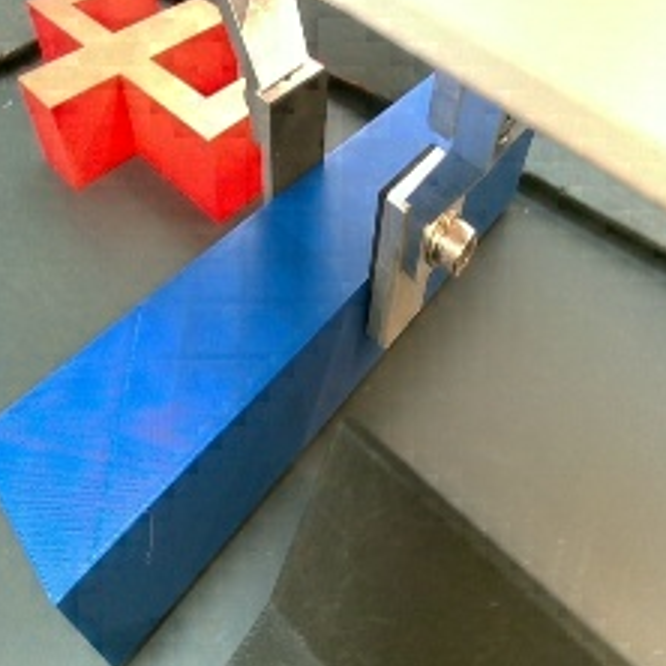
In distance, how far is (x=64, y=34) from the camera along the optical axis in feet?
0.74

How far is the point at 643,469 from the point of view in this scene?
0.478 feet

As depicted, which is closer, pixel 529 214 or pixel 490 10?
pixel 490 10

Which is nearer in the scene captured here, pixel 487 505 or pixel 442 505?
pixel 442 505

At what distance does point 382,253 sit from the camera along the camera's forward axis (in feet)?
0.44

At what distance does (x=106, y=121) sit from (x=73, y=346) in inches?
3.48

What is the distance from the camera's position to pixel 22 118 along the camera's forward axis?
0.782 ft

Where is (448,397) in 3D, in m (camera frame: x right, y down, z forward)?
(0.038, 0.016, 0.157)

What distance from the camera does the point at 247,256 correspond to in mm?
148

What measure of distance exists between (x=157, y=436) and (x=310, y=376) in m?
0.05

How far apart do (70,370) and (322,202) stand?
89 mm

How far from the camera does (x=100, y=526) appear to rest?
0.10 m

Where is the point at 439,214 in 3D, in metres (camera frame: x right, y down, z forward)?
(0.028, -0.024, 0.128)

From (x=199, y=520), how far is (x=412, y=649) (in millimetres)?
59

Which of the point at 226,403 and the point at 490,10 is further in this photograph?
the point at 226,403

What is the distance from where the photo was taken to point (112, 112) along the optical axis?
207 millimetres

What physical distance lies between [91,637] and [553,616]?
0.10 m

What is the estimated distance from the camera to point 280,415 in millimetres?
134

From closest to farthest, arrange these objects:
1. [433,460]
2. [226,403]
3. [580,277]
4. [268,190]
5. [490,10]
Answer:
[490,10], [226,403], [433,460], [268,190], [580,277]

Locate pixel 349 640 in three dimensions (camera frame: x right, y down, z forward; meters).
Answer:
(0.004, 0.052, 0.103)

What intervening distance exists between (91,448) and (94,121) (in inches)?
5.48

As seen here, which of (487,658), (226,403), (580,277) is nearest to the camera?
(487,658)

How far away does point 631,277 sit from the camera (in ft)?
0.63
